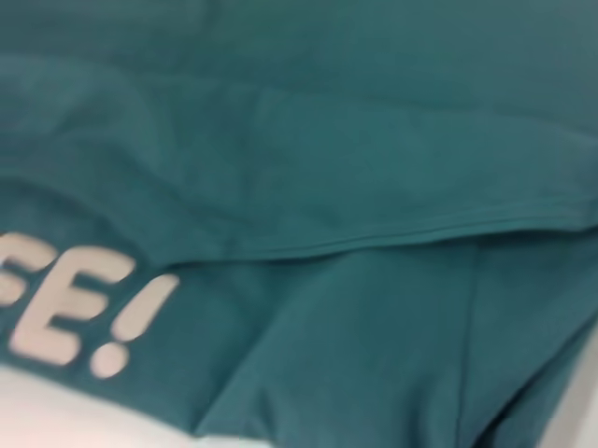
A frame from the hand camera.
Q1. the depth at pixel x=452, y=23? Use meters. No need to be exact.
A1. 0.30 m.

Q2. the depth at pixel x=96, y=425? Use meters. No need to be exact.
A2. 0.23 m.

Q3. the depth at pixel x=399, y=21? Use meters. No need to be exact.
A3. 0.30 m.

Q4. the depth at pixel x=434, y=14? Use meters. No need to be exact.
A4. 0.30 m.

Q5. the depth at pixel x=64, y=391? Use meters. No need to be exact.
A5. 0.23 m.

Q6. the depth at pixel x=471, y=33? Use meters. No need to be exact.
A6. 0.29 m.

